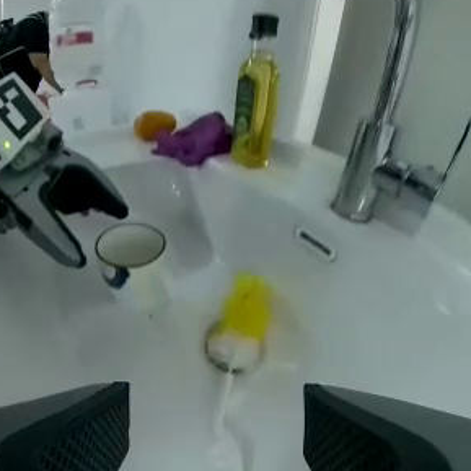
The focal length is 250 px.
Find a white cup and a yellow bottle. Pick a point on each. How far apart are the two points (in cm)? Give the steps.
White cup: pixel (144, 276), depth ≈ 26.8 cm
Yellow bottle: pixel (259, 75), depth ≈ 26.0 cm
Gap in the image plane ≈ 28.0 cm
Depth gap = 26.8 - 26.0 = 0.8 cm
Total distance = √(gap in the image plane² + depth gap²) = √(28.0² + 0.8²) = 28.0 cm
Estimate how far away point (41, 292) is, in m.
0.300
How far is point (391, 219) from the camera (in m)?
0.233
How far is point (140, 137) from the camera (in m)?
0.464
